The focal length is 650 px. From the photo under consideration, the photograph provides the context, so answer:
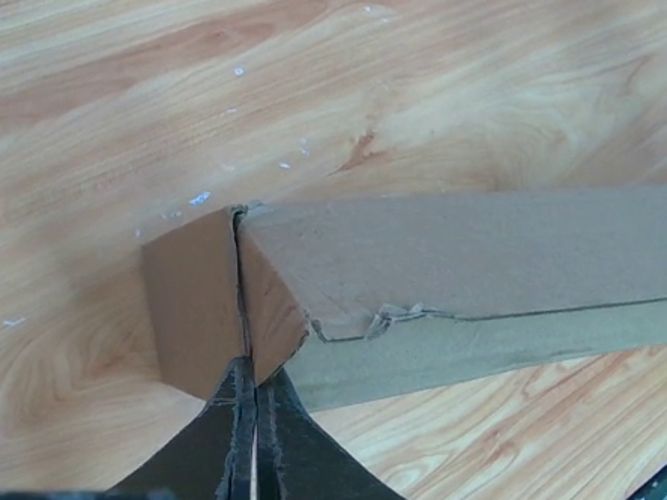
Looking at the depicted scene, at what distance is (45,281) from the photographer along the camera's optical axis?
0.688ft

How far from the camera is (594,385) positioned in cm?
31.9

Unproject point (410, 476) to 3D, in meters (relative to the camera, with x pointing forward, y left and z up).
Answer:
(0.265, -0.031, -0.093)

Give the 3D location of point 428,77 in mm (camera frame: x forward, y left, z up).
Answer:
(298, -41, 75)

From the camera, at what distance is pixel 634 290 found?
16.5cm

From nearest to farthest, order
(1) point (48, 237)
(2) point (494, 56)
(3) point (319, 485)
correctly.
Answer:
1. (3) point (319, 485)
2. (1) point (48, 237)
3. (2) point (494, 56)

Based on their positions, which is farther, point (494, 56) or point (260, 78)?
point (494, 56)

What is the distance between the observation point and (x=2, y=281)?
20.3 cm

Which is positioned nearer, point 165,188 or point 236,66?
point 165,188

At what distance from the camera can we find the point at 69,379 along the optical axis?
20.9 centimetres

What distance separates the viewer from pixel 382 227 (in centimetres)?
16.1

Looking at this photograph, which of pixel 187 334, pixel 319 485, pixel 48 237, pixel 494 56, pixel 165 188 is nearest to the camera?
pixel 319 485

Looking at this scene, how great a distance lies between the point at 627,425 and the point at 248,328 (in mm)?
249

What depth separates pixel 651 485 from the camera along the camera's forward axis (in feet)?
1.073

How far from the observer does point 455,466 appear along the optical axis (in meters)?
0.276

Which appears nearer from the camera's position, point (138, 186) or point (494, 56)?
point (138, 186)

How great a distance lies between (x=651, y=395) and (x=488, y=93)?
0.169 metres

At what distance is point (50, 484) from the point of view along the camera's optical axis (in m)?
0.201

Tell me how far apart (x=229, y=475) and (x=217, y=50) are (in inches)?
8.01

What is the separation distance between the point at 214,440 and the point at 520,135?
0.262 metres

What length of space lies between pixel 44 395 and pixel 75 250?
51 millimetres

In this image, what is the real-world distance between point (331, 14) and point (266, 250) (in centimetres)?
16.8

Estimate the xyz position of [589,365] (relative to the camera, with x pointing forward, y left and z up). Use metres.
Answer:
(0.319, -0.120, -0.055)
